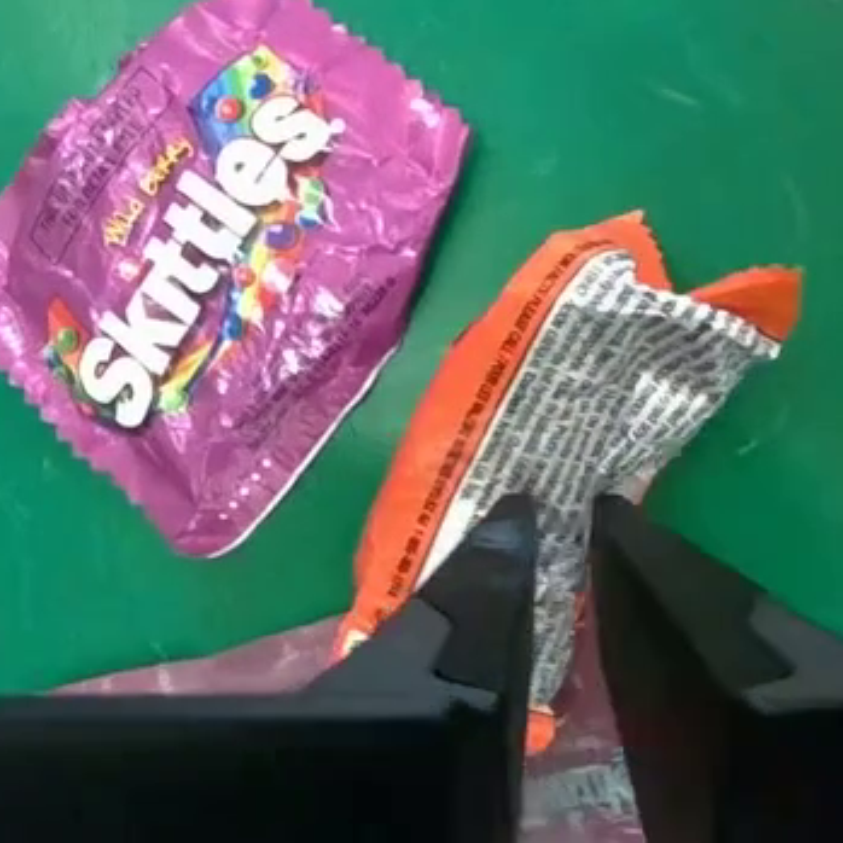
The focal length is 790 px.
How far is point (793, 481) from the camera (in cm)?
11.2
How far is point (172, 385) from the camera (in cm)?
12.3
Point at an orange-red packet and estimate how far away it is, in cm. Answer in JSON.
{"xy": [600, 361], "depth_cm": 10.0}
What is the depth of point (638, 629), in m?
0.08
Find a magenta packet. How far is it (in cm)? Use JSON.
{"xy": [177, 278], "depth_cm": 12.2}
